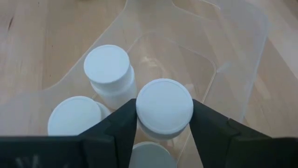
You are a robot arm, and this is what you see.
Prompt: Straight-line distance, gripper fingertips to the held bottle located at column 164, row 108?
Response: 0.6 in

